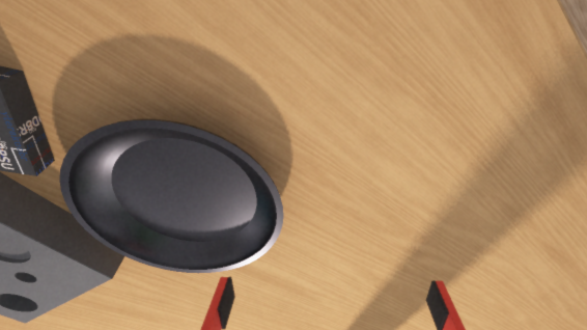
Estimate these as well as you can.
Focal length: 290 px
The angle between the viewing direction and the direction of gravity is 36 degrees.
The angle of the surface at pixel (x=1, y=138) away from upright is 90 degrees.
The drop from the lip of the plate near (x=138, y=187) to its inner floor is 1.7 centimetres.
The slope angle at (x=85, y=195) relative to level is 49 degrees.
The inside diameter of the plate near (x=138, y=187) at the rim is 13.1 centimetres.
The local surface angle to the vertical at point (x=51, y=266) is 90 degrees.
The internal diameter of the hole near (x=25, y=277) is 1.4 centimetres.
